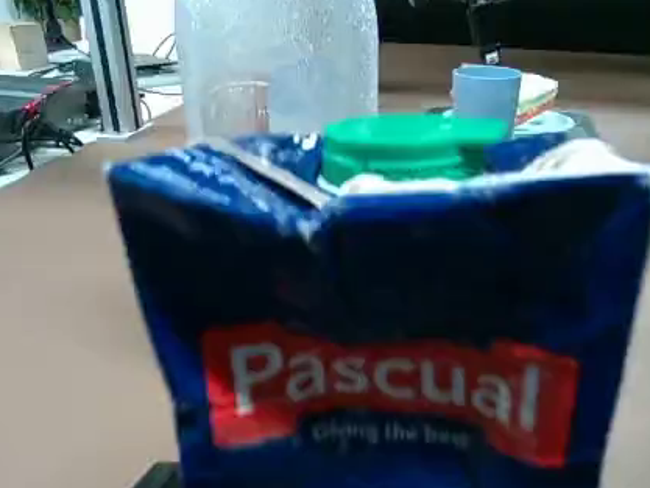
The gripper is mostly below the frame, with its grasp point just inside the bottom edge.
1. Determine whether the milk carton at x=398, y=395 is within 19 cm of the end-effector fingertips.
Yep.
